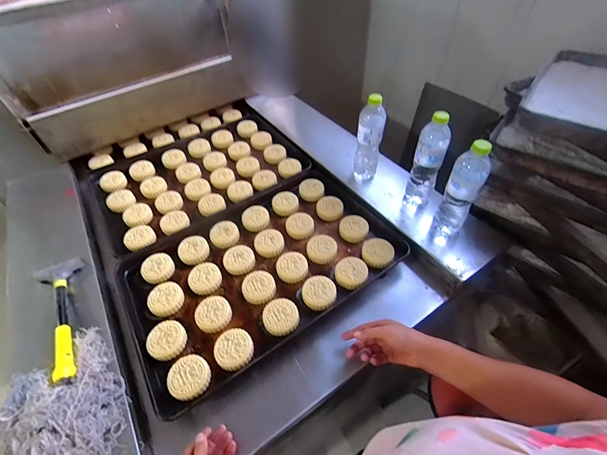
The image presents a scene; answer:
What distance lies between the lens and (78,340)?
555mm

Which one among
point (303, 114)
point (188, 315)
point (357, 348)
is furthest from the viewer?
point (303, 114)

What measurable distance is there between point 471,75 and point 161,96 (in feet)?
3.67

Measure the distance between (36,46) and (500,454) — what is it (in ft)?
4.00

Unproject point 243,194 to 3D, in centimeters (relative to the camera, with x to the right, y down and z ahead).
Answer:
(-17.4, -9.5, 86.7)

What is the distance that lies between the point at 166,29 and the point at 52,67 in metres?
0.33

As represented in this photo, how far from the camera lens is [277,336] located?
59.8 cm

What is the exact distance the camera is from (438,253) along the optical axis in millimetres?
695

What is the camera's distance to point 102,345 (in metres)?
0.57

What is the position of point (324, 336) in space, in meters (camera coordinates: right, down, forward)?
(0.043, 0.227, 0.625)

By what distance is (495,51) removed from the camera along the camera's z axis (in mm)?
969

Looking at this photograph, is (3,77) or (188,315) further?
(3,77)

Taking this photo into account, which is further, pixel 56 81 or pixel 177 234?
pixel 56 81

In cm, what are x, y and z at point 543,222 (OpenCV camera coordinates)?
(58.7, -1.2, 73.4)

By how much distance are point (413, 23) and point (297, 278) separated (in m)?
1.24

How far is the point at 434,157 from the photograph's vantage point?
0.66 meters

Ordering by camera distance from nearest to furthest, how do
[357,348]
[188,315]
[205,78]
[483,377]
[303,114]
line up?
[483,377] → [357,348] → [188,315] → [205,78] → [303,114]

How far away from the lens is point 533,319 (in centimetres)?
99.0

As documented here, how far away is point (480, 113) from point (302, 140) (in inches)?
29.29

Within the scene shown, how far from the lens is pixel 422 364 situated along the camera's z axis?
19.42 inches

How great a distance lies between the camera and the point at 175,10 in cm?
89.2

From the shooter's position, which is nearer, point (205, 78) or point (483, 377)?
point (483, 377)

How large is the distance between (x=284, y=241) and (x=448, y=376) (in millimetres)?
441
